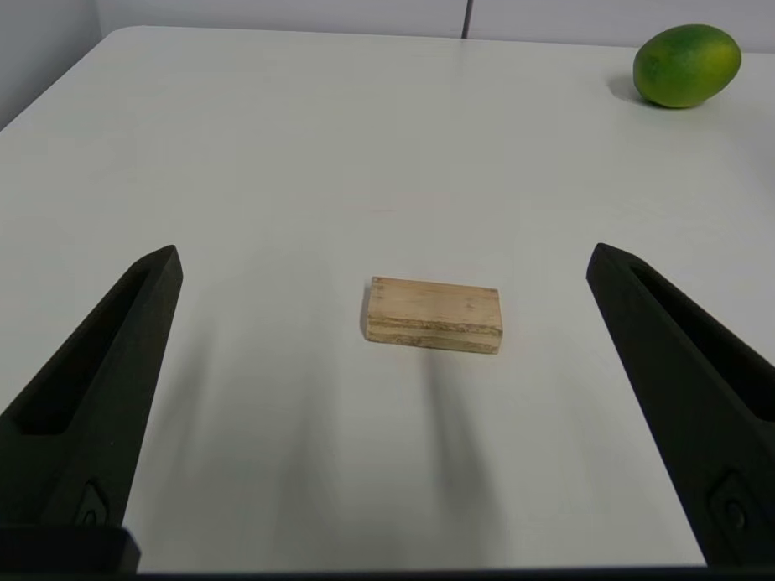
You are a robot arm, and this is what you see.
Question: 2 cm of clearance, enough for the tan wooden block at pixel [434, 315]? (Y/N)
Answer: N

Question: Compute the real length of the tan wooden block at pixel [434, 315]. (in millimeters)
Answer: 59

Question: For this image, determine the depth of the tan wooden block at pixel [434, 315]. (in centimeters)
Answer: 24.1

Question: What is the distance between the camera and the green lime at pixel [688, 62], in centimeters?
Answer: 43.0

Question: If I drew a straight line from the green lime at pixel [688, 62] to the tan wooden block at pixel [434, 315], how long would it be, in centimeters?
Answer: 35.6

